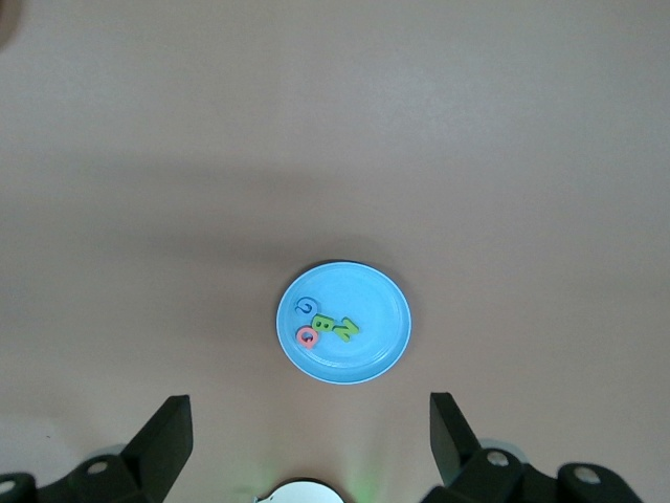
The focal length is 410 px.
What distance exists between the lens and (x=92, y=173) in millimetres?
566

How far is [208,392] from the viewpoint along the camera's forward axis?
2.176ft

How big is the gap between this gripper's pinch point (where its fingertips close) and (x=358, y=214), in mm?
427

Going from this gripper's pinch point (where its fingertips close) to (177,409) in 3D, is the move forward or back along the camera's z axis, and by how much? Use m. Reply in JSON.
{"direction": "back", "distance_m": 0.029}

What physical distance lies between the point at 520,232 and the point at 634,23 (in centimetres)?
28.4

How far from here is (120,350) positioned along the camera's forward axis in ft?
2.118

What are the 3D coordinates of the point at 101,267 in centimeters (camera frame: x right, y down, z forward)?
(-35.6, 2.2, 60.6)

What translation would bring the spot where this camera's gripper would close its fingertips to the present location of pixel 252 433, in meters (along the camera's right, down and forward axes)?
(-0.133, 0.246, 0.520)

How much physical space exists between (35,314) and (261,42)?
0.540 m

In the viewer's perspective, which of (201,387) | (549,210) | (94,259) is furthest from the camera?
(201,387)

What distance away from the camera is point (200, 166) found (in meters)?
0.560

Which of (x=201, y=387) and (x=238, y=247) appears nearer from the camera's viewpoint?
(x=238, y=247)

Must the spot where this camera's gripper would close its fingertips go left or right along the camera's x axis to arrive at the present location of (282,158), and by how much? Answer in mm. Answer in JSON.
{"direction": "left", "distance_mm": 65}

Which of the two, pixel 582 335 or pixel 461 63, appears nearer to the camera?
pixel 461 63

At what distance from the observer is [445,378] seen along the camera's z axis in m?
0.642

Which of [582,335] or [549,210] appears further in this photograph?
[582,335]

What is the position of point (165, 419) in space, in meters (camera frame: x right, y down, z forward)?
(-0.055, 0.053, 0.128)

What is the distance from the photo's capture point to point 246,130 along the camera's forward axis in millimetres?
544

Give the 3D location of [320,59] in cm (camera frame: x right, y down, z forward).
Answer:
(-2.1, -24.8, 51.6)

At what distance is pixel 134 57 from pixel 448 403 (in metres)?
0.578

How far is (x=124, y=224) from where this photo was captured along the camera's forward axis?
58.6 centimetres

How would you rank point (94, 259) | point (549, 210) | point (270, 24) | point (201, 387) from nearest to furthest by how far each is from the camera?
point (270, 24) < point (549, 210) < point (94, 259) < point (201, 387)

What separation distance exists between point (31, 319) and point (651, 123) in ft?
3.090

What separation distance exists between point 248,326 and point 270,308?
0.047 meters

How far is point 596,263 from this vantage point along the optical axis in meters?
0.581

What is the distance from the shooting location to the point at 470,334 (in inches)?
24.38

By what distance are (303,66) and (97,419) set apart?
661 mm
